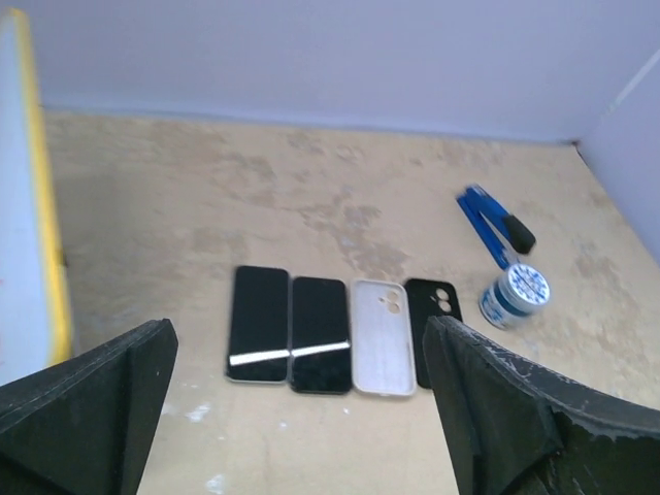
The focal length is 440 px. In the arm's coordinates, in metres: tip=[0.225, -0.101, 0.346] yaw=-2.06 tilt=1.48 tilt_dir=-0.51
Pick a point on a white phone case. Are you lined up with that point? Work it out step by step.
White phone case: at (384, 368)
Spot straight below the gripper: (234, 490)
Gap right in the image ≈ 0.159 m
Gap up in the image ≈ 0.133 m
Image right, in the arm's axes = (cos(yaw), sin(yaw)) = (cos(-2.06), sin(-2.06)) = (-0.470, -0.883)
Image up, in the arm's axes = (-sin(yaw), cos(yaw)) = (0.883, -0.470)
Move = gap right * image right + gap up * image up = 0.159 * (-0.470, -0.883) + 0.133 * (0.883, -0.470) = (0.043, -0.203) m
Goal = tip + move = (0.225, -0.101) + (0.043, -0.203) = (0.268, -0.304) m
Distance to move = sqrt(0.043^2 + (-0.203)^2) = 0.208 m
Lined up (within 0.02 m)? 0.208 >= 0.02, so no
